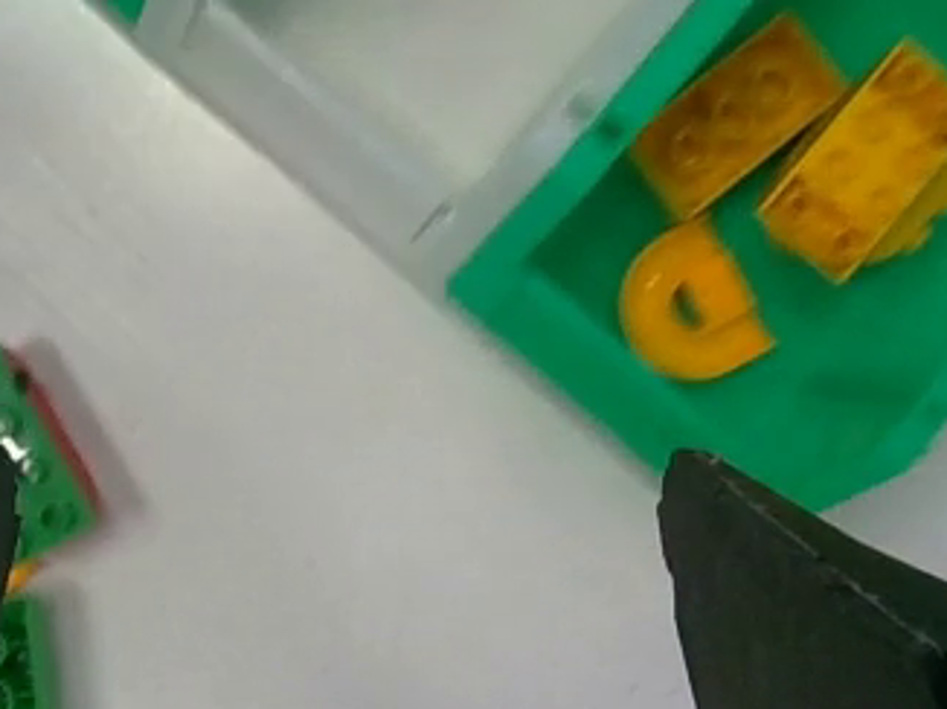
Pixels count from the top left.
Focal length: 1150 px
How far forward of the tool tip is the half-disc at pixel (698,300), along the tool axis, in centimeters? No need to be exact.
16 cm
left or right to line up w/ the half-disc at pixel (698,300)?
right
